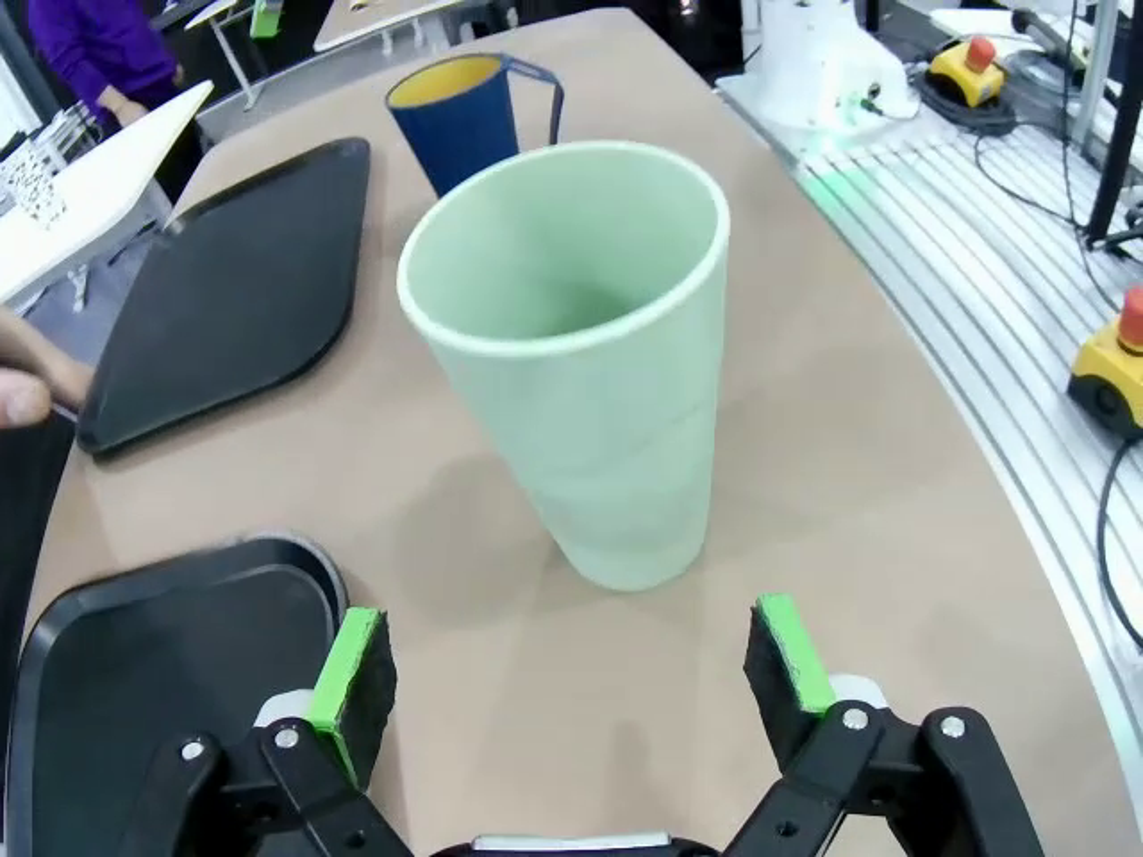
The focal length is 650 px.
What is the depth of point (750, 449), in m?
0.296
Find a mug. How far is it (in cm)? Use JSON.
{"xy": [468, 111], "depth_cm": 34.4}
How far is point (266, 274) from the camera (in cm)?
47.6
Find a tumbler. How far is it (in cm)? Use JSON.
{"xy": [572, 357], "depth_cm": 13.6}
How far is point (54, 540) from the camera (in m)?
0.365
